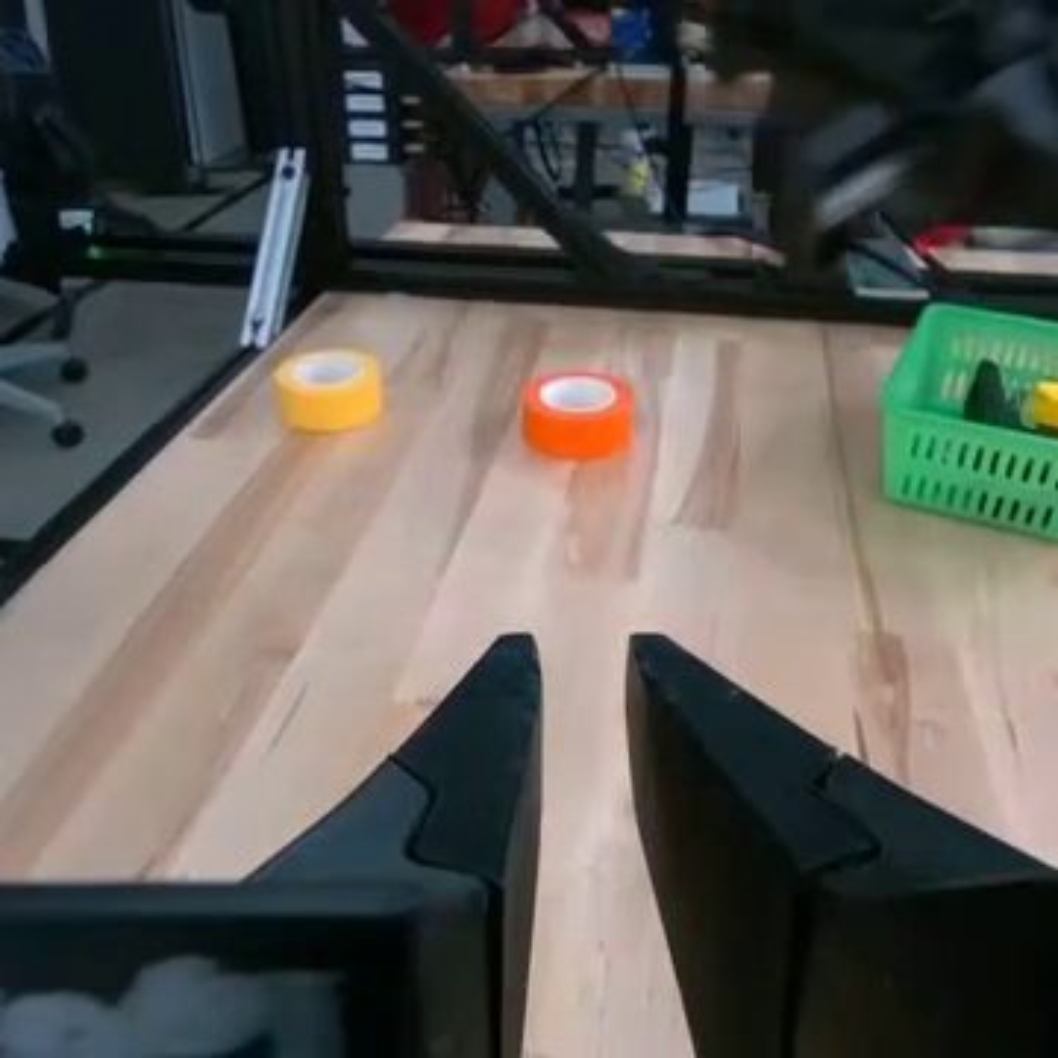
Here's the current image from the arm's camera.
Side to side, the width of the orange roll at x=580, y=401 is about 5.9 centimetres.
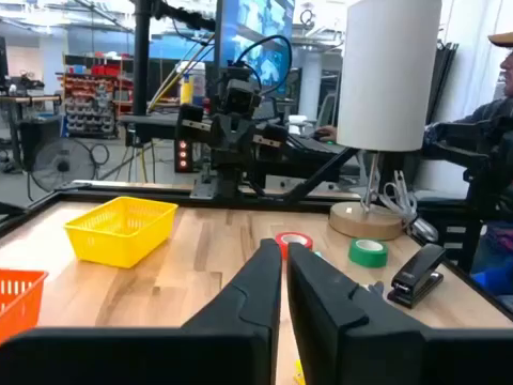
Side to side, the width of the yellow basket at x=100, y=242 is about 16.1 centimetres.
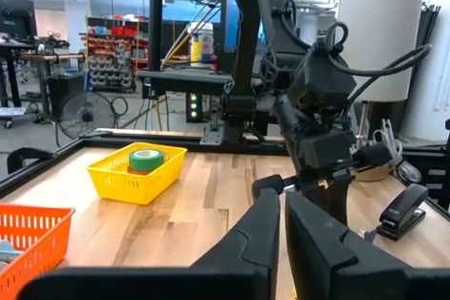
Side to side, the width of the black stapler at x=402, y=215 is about 5.0 centimetres.
